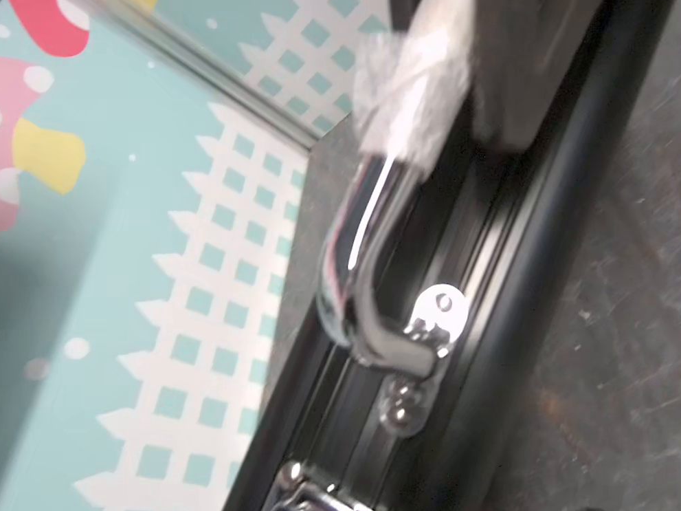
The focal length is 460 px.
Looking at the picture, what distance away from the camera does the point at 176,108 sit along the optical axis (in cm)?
66.6

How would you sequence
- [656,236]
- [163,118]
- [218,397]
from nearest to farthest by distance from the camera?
[656,236] < [218,397] < [163,118]

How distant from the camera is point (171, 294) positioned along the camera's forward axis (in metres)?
0.578

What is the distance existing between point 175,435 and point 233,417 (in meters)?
0.070

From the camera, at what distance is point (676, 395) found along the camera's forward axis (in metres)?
0.214

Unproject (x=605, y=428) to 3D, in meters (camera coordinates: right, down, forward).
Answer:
(0.144, 0.088, 0.234)

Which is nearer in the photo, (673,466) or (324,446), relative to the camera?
(324,446)

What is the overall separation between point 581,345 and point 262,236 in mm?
496

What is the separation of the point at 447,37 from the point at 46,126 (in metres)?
0.593

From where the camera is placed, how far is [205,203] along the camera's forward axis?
647 mm

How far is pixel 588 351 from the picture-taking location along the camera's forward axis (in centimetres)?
25.9

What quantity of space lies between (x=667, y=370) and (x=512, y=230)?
0.179 meters

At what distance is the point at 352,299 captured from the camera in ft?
0.284

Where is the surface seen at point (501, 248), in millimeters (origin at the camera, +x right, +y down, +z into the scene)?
(40, -1, 111)

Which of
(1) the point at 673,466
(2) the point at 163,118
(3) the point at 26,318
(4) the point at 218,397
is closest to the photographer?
(1) the point at 673,466

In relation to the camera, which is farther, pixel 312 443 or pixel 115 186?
pixel 115 186

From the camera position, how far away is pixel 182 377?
1.816 feet

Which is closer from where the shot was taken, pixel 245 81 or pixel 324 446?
pixel 324 446

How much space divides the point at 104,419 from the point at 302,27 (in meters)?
0.502

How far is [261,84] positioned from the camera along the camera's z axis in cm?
71.7

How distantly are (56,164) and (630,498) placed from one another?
0.606 metres

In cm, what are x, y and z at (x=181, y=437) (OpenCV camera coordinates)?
(-17.7, 19.4, 53.1)

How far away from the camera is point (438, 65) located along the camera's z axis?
0.086 m
